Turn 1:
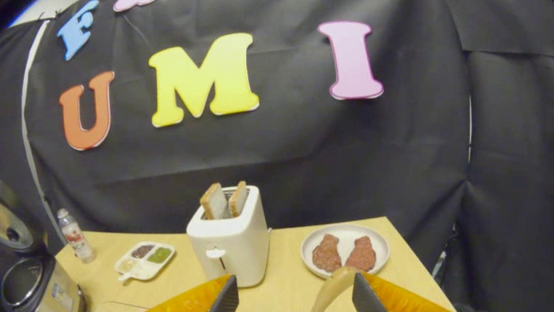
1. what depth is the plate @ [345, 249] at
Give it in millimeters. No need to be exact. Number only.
491
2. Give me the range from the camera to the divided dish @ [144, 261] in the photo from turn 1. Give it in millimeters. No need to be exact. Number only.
499
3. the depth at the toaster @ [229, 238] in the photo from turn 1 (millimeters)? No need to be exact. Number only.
380
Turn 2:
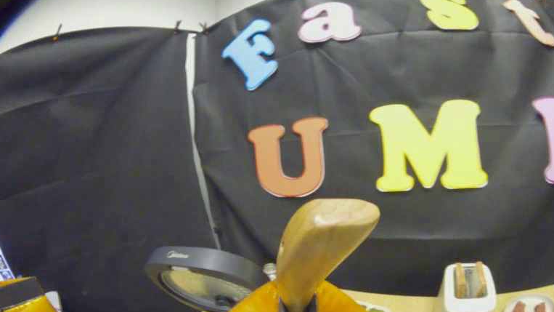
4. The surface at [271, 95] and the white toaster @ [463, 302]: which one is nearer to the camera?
white toaster @ [463, 302]
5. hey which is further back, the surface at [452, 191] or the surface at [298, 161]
surface at [298, 161]
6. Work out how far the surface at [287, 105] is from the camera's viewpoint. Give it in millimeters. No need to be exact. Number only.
876
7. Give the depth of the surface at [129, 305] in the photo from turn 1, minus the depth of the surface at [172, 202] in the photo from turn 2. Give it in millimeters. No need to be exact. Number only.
-598
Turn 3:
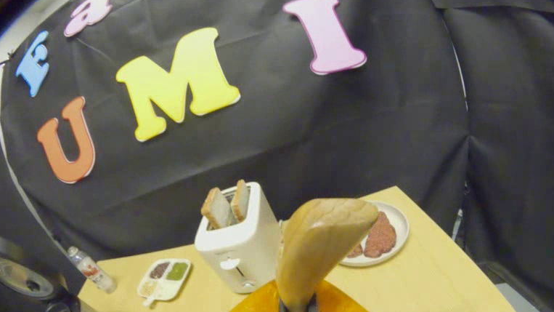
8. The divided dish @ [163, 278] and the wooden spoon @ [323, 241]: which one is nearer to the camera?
wooden spoon
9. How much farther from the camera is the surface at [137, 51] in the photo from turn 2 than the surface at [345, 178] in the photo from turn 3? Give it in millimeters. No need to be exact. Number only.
218
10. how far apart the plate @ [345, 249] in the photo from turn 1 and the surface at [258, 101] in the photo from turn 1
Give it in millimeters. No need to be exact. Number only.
526
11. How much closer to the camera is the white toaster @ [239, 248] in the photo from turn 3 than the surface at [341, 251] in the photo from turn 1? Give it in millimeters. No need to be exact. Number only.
128
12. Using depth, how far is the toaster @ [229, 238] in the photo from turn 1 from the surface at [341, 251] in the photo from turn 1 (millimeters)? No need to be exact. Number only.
272
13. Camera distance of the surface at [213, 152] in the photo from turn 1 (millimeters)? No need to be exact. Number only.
715
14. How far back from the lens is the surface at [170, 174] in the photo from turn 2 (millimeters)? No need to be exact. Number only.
952
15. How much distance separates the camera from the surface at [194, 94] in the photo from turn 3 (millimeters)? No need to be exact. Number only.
642
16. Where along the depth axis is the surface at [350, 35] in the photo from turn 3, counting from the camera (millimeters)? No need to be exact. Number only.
596
